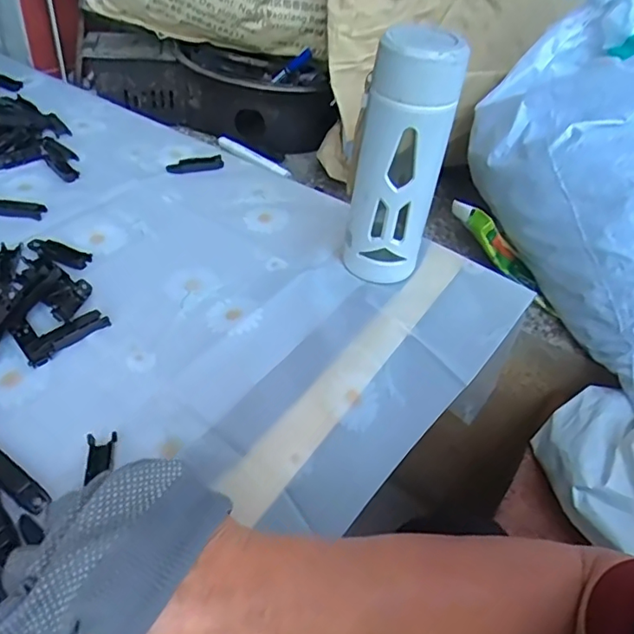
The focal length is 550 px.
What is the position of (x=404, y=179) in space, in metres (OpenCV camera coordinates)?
(0.071, -0.113, 0.449)

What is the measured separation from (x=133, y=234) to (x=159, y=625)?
1.240ft

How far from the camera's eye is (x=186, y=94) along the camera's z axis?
0.869 m

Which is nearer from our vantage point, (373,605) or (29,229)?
(373,605)

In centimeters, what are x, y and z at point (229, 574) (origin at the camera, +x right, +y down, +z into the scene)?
(-4.3, 12.6, 26.8)

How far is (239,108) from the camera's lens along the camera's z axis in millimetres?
851

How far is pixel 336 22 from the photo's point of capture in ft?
2.326

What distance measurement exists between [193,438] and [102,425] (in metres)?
0.064

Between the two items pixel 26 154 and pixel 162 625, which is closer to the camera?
pixel 162 625

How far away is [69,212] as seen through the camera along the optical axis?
550 millimetres

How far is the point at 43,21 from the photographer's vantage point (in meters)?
0.865

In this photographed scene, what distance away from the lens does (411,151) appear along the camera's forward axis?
43.3 cm

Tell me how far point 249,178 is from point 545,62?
15.49 inches

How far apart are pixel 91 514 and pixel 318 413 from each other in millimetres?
175

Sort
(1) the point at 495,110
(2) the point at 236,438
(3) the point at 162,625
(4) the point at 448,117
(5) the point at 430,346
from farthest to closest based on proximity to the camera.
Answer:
(1) the point at 495,110
(5) the point at 430,346
(4) the point at 448,117
(2) the point at 236,438
(3) the point at 162,625

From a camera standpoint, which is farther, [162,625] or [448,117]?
[448,117]

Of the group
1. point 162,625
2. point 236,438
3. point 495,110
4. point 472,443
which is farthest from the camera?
point 472,443

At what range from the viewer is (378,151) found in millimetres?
442

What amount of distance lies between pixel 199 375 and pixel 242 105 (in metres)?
0.571

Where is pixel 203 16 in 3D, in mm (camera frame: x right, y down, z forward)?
(-150, -400, 728)

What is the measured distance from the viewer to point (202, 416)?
388mm

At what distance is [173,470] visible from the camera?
0.301 meters

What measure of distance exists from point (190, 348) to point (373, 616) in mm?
242
